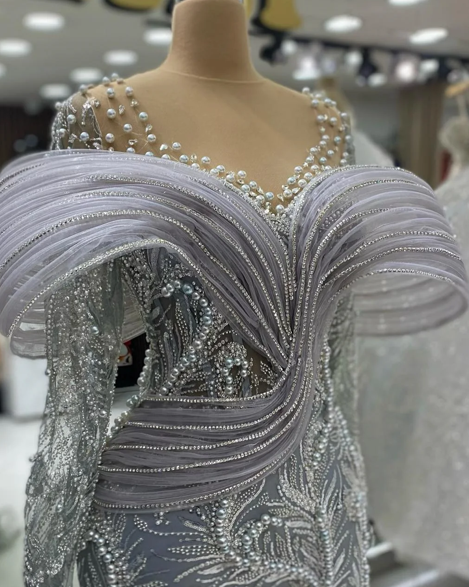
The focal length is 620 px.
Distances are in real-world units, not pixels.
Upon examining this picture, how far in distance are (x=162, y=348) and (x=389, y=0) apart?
5.64ft

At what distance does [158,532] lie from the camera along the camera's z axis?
0.72 meters

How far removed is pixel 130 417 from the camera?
0.76 meters

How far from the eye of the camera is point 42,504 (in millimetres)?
777

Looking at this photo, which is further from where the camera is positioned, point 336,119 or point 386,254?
point 336,119

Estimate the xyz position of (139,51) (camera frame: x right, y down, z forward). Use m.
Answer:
(-0.28, -0.70, 1.81)

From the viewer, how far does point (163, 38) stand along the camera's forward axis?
1742 mm

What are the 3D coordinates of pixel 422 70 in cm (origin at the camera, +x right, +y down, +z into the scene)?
(62, -74, 211)

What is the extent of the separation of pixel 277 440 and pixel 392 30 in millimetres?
1745

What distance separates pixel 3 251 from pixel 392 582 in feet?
6.23

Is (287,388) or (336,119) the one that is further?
(336,119)

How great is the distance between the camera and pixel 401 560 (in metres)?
2.10

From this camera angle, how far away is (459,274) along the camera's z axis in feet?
2.81

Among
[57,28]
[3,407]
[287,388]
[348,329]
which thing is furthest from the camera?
[3,407]

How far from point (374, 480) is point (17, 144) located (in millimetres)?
1481

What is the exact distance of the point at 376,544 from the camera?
203 cm

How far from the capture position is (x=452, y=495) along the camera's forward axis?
5.03 feet

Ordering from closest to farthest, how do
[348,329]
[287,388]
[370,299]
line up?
[287,388] < [348,329] < [370,299]

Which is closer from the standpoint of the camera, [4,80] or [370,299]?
[370,299]

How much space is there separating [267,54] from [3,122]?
0.91 meters

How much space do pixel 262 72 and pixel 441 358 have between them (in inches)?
35.9

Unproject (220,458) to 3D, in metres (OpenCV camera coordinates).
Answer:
(-0.02, 0.19, 0.72)

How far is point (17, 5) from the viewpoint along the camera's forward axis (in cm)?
170
